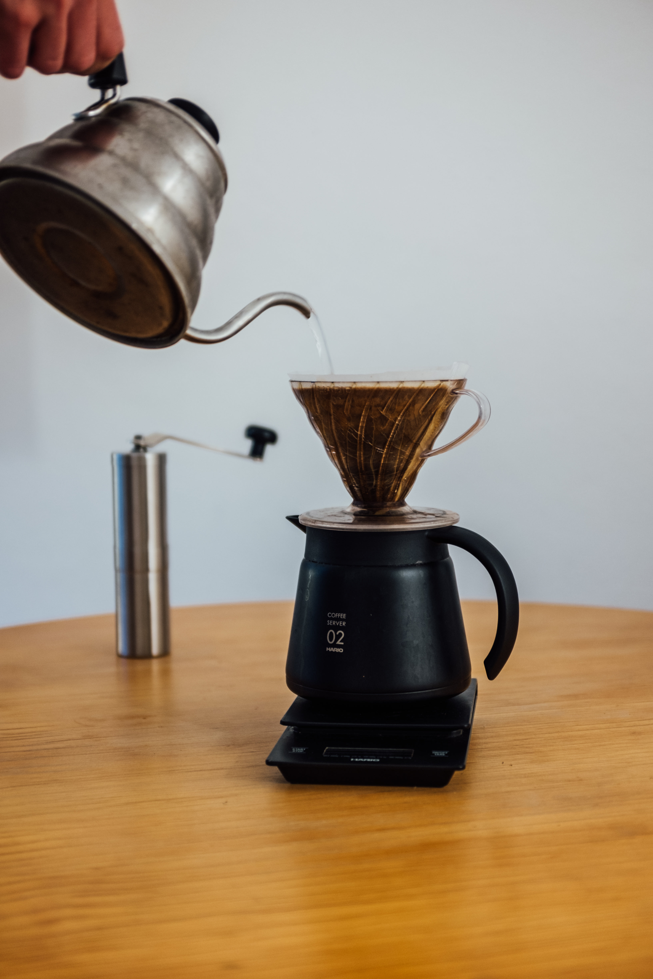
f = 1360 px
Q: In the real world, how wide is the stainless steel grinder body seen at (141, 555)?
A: 4.3 centimeters
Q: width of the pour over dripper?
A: 11.0 centimeters
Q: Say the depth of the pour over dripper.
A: 89.4 centimeters
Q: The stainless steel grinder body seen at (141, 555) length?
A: 17.5 centimeters
